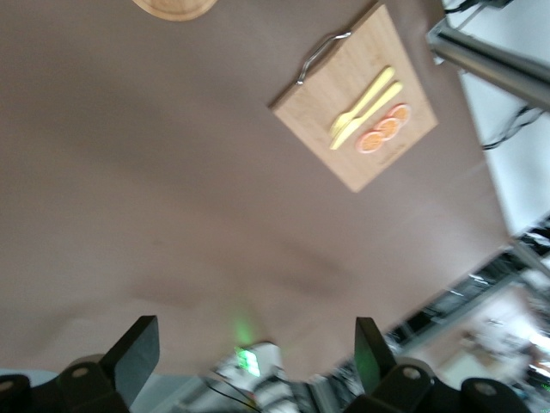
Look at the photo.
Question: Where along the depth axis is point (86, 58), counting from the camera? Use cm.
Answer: 43.1 cm or so.

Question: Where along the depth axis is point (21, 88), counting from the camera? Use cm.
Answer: 42.6 cm or so.

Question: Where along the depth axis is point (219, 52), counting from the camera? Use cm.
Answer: 48.7 cm or so.

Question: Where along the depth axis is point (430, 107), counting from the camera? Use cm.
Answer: 72.2 cm or so.

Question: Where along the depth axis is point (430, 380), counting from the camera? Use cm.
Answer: 10.1 cm or so.

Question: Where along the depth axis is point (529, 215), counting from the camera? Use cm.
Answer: 134.8 cm or so.

